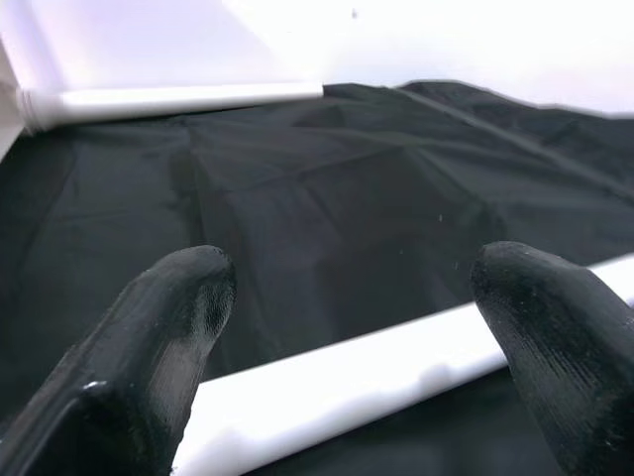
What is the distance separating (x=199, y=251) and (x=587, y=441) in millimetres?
78

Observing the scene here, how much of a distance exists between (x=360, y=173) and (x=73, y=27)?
40.0cm

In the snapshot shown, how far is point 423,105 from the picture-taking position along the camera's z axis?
53.6 centimetres

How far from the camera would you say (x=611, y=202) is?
0.319m

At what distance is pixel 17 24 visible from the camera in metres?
0.463

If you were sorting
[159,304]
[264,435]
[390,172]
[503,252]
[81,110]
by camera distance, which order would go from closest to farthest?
[159,304]
[503,252]
[264,435]
[390,172]
[81,110]

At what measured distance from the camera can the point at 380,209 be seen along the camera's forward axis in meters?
0.301

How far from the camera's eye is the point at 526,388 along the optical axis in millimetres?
80

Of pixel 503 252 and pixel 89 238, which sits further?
pixel 89 238

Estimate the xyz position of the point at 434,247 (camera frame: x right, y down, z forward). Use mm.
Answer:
(73, 7, 259)

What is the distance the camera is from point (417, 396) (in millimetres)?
163

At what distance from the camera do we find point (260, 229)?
0.944 feet

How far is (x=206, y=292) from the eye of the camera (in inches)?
3.18

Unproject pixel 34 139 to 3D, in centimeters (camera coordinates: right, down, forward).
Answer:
(-31.7, -10.8, 44.9)

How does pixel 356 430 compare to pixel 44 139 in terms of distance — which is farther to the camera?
pixel 44 139

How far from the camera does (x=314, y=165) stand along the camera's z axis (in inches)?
14.82

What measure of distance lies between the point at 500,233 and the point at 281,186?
17.3cm

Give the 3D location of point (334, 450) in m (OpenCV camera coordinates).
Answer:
(0.005, 0.080, 0.151)

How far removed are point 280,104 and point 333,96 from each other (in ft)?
0.271

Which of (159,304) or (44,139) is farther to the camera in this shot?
(44,139)

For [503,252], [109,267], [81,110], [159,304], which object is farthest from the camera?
[81,110]

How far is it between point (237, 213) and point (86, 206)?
0.405ft

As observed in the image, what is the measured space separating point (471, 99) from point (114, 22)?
1.549 ft
